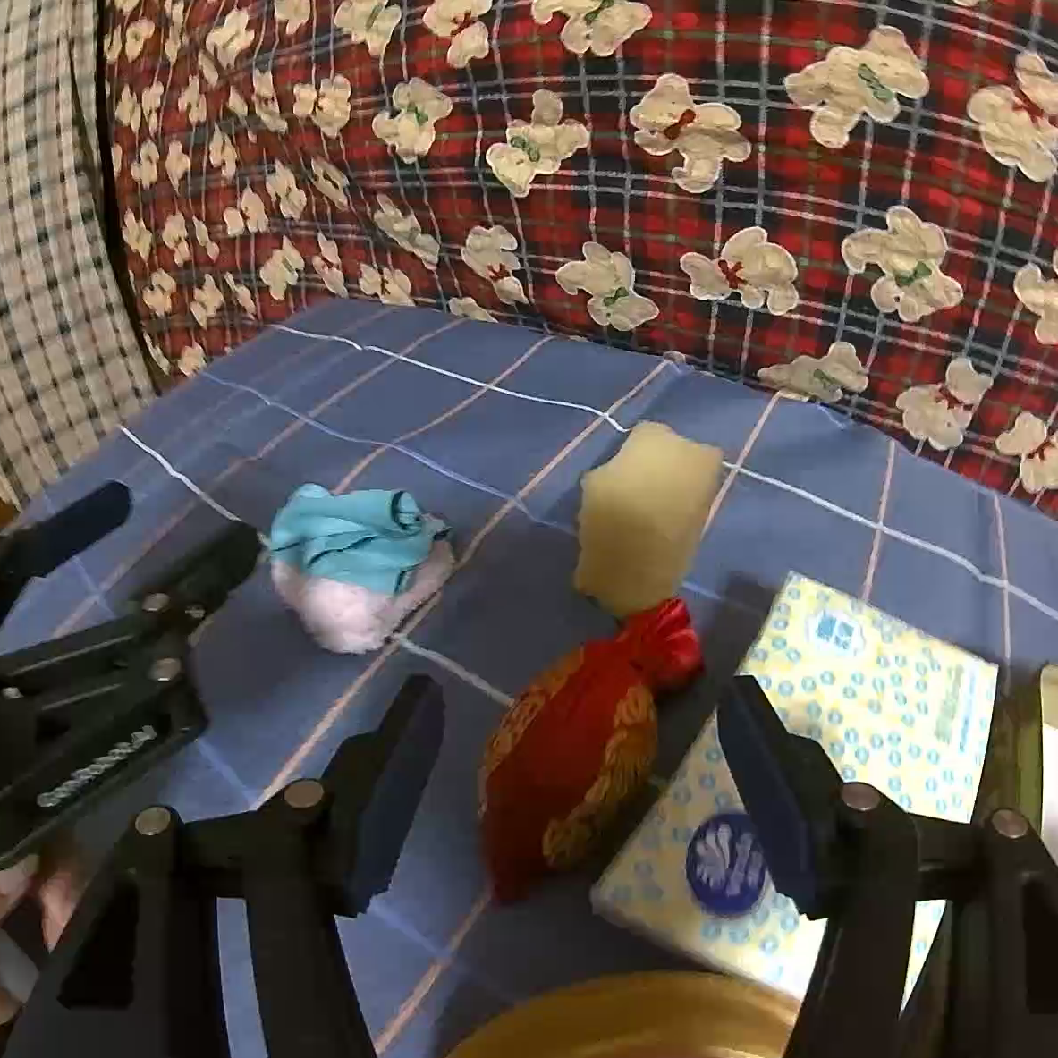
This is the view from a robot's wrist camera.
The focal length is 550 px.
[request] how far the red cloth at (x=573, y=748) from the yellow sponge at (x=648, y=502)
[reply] Approx. 9.1 centimeters
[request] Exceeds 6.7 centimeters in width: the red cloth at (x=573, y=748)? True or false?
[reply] False
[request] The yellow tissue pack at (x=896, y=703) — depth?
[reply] Approx. 14.1 centimeters
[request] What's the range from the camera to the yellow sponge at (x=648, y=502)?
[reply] Approx. 19.1 centimeters
